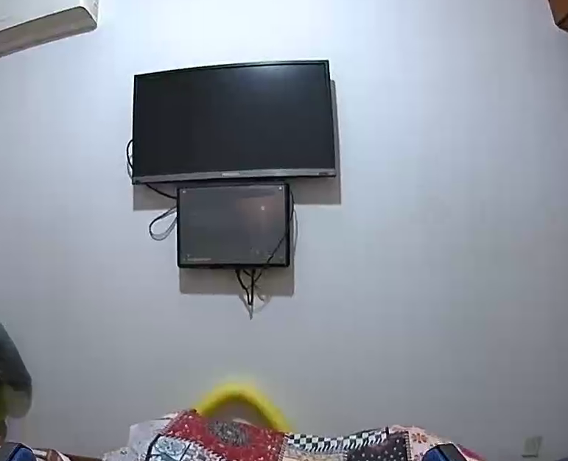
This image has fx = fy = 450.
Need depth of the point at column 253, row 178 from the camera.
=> Roughly 1.59 m
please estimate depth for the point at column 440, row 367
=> Roughly 1.56 m
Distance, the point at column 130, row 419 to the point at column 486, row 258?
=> Roughly 1.50 m
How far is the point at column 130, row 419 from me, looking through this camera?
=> Roughly 1.59 m
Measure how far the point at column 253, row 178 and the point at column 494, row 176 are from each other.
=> Roughly 0.90 m
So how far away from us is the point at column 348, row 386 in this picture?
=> Roughly 1.57 m
